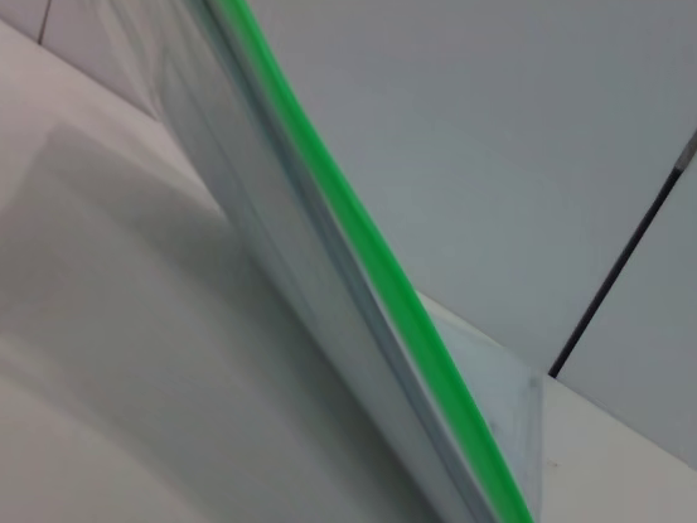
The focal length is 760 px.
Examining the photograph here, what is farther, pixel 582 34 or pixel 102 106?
pixel 102 106

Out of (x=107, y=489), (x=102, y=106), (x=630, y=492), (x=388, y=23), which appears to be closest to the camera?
(x=107, y=489)

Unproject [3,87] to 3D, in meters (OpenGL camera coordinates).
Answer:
(-0.190, 0.096, -0.433)

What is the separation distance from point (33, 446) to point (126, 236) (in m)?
0.14

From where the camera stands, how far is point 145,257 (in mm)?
331

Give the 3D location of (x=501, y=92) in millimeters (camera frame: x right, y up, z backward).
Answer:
(73, 81, -365)

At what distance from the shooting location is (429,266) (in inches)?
15.95

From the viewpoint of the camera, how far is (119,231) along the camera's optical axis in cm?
34.2

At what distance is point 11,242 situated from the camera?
301 millimetres

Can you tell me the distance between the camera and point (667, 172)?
333 millimetres

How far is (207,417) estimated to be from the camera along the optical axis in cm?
25.4

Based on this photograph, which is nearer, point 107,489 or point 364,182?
point 107,489

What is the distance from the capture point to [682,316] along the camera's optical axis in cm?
34.1

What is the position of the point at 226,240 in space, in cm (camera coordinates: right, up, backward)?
(-6.0, 1.1, -37.7)

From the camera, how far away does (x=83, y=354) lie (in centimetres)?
25.8

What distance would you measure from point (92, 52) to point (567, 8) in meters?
0.32

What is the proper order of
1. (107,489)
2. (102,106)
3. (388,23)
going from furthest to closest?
1. (102,106)
2. (388,23)
3. (107,489)

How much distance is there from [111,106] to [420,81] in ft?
0.67

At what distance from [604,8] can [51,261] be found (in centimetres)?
25.4

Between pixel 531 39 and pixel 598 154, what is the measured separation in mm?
61

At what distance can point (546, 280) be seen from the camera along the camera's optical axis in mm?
372

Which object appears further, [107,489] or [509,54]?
[509,54]

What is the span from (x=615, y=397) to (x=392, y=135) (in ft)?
0.57
